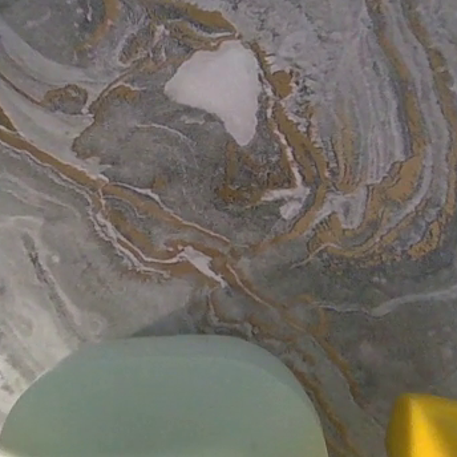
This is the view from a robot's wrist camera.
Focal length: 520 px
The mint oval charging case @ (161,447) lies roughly 0.006 metres from the fingertips.
